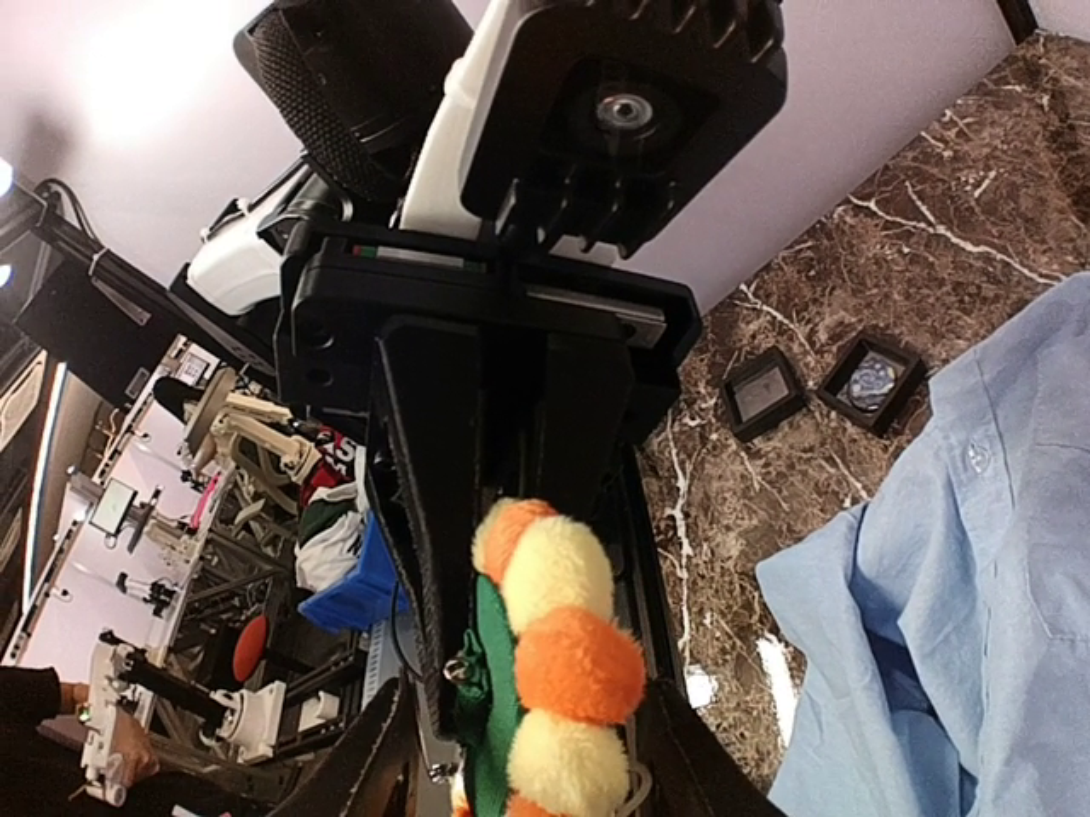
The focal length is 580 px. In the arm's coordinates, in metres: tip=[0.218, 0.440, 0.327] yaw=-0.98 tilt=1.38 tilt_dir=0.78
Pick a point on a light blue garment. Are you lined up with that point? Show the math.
Light blue garment: pixel (932, 605)
Spot straight below the gripper: (531, 705)
Error right in the picture ≈ 0.057 m
Error up in the picture ≈ 0.070 m
Picture right, in the arm's axes = (cos(yaw), sin(yaw)) = (cos(-0.98), sin(-0.98)) = (0.557, -0.830)
Picture up, in the arm's axes = (-sin(yaw), cos(yaw)) = (0.830, 0.557)
Move = error right · picture right + error up · picture up = 0.057 · (0.557, -0.830) + 0.070 · (0.830, 0.557) = (0.090, -0.008) m
Goal = tip + move = (0.218, 0.440) + (0.090, -0.008) = (0.308, 0.432) m
Distance to move = √(0.090² + (-0.008)²) = 0.090 m
Lined up (within 0.02 m)? 0.090 ≥ 0.02, so no
